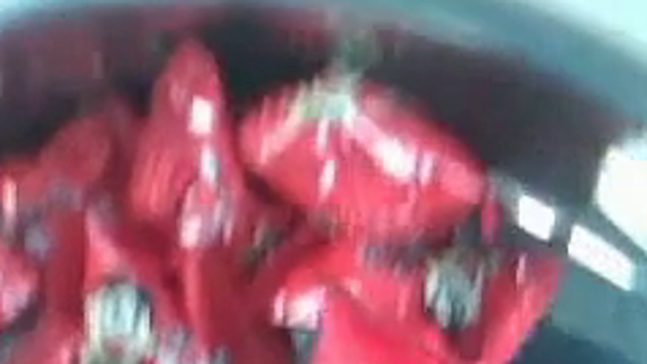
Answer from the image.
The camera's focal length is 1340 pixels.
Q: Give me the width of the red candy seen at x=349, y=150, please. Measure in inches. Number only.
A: 0.9
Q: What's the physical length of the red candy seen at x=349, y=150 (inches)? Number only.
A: 1.4
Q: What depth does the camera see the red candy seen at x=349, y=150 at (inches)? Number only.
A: 7.6
